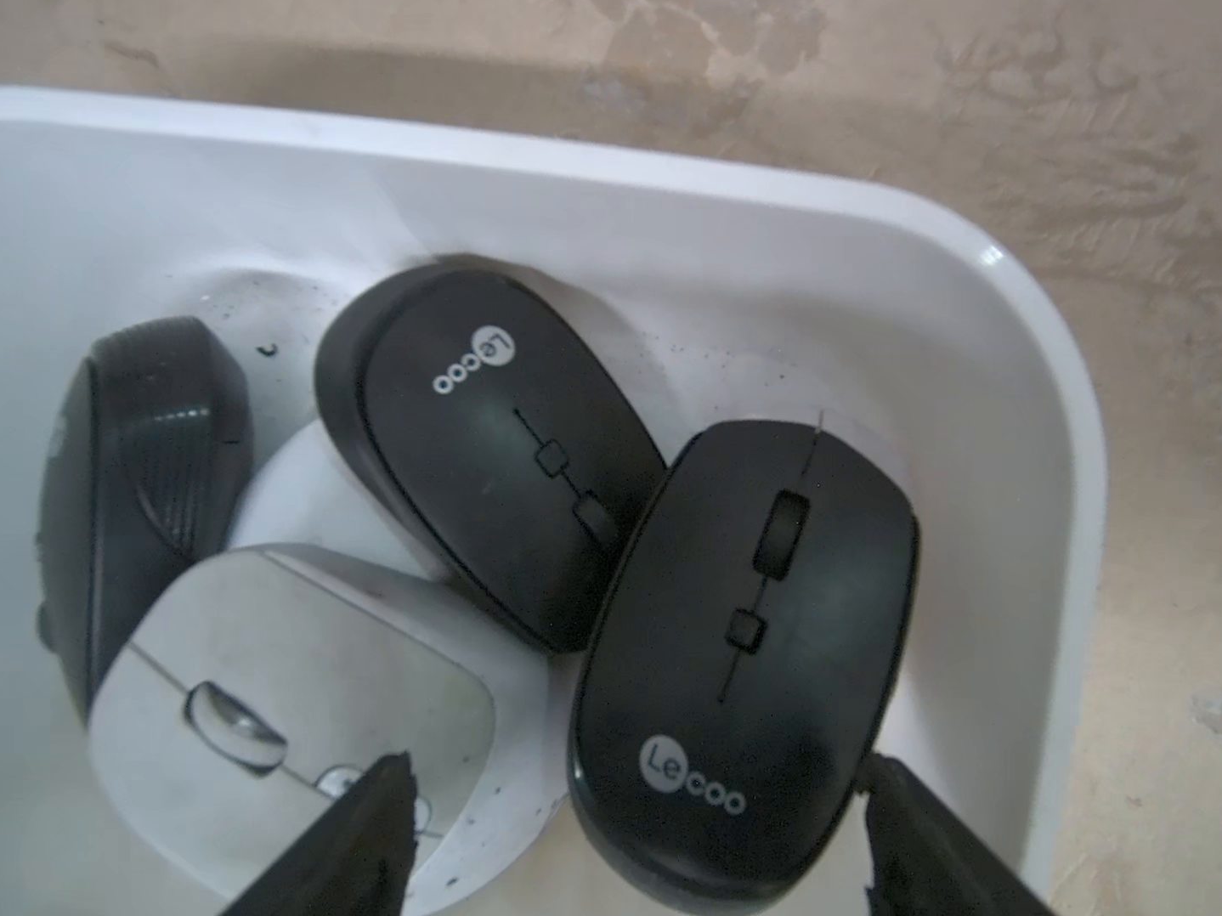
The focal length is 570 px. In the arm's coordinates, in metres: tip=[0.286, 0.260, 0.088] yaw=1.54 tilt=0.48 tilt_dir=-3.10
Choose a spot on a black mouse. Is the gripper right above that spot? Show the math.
Black mouse: at (749, 663)
Going straight down, the gripper lands at: (645, 763)
Offset right in the picture ~ 0.019 m
Offset up in the picture ~ 0.017 m
Picture right, in the arm's axes = (cos(yaw), sin(yaw)) = (cos(1.54), sin(1.54)) = (0.031, 1.000)
Picture up, in the arm's axes = (-sin(yaw), cos(yaw)) = (-1.000, 0.031)
Move = offset right * picture right + offset up * picture up = 0.019 * (0.031, 1.000) + 0.017 * (-1.000, 0.031) = (-0.016, 0.020) m
Goal = tip + move = (0.286, 0.260) + (-0.016, 0.020) = (0.270, 0.280) m
Length of the move = sqrt((-0.016)**2 + 0.020**2) = 0.026 m
Lined up (within 0.02 m)? 0.026 >= 0.02, so no
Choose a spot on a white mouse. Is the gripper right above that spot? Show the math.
White mouse: at (275, 688)
Going straight down, the gripper lands at: (645, 763)
Offset right in the picture ~ -0.075 m
Offset up in the picture ~ 0.010 m
Picture right, in the arm's axes = (cos(yaw), sin(yaw)) = (cos(1.54), sin(1.54)) = (0.031, 1.000)
Picture up, in the arm's axes = (-sin(yaw), cos(yaw)) = (-1.000, 0.031)
Move = offset right * picture right + offset up * picture up = -0.075 * (0.031, 1.000) + 0.010 * (-1.000, 0.031) = (-0.012, -0.075) m
Goal = tip + move = (0.286, 0.260) + (-0.012, -0.075) = (0.274, 0.185) m
Length of the move = sqrt((-0.012)**2 + (-0.075)**2) = 0.076 m
Lined up (within 0.02 m)? 0.076 >= 0.02, so no
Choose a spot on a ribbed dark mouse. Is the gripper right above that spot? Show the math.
Ribbed dark mouse: at (143, 459)
Going straight down, the gripper lands at: (645, 763)
Offset right in the picture ~ -0.116 m
Offset up in the picture ~ 0.052 m
Picture right, in the arm's axes = (cos(yaw), sin(yaw)) = (cos(1.54), sin(1.54)) = (0.031, 1.000)
Picture up, in the arm's axes = (-sin(yaw), cos(yaw)) = (-1.000, 0.031)
Move = offset right * picture right + offset up * picture up = -0.116 * (0.031, 1.000) + 0.052 * (-1.000, 0.031) = (-0.056, -0.114) m
Goal = tip + move = (0.286, 0.260) + (-0.056, -0.114) = (0.230, 0.146) m
Length of the move = sqrt((-0.056)**2 + (-0.114)**2) = 0.127 m
Lined up (within 0.02 m)? 0.127 >= 0.02, so no
